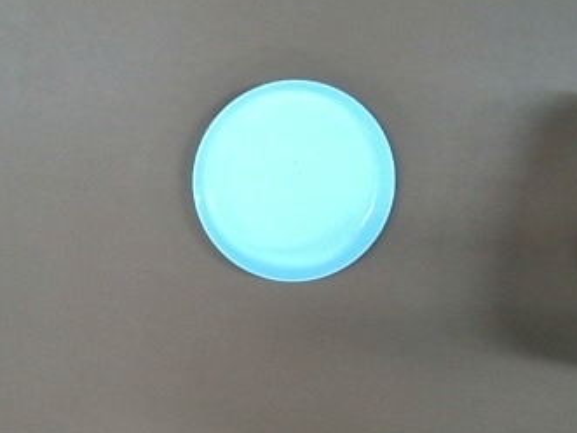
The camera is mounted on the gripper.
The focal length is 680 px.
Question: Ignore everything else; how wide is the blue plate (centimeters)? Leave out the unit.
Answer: 18.5

